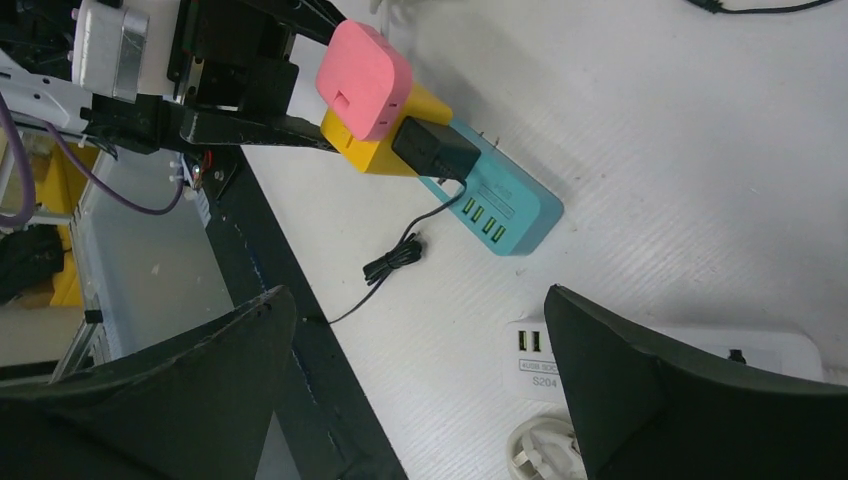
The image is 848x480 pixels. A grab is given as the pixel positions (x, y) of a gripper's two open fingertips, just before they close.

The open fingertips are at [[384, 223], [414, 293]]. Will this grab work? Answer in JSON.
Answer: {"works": true}

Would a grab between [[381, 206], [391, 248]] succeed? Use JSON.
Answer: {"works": false, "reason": "misses"}

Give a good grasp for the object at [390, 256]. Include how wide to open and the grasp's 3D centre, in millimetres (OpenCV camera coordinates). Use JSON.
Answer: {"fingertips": [[387, 244], [401, 283]], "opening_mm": 38, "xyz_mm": [-26, 17, 373]}

